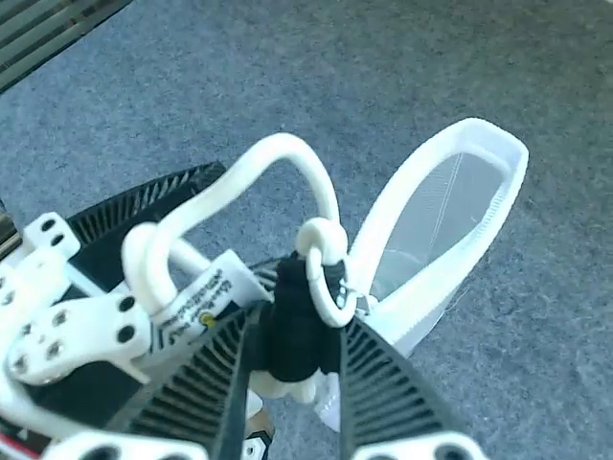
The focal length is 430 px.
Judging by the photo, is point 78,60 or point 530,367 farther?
point 78,60

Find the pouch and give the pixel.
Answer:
[477,137]

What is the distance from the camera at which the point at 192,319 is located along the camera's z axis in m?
0.13

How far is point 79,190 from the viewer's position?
0.46m

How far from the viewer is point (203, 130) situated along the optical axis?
460 mm

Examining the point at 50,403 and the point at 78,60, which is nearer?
the point at 50,403

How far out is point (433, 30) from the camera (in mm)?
456

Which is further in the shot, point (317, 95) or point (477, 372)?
point (317, 95)

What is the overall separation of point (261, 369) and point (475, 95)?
381 millimetres

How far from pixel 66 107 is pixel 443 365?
496 mm

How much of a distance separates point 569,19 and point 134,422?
517mm

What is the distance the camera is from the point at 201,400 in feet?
0.29

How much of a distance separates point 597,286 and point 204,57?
45.3cm

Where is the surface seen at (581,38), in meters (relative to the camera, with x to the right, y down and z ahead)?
(0.258, -0.187, 0.422)

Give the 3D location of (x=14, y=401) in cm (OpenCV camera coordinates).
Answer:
(-8.5, 4.8, 12.1)

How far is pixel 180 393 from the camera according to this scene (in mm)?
87

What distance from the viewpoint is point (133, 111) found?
1.599ft

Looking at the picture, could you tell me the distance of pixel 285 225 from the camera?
0.40 meters
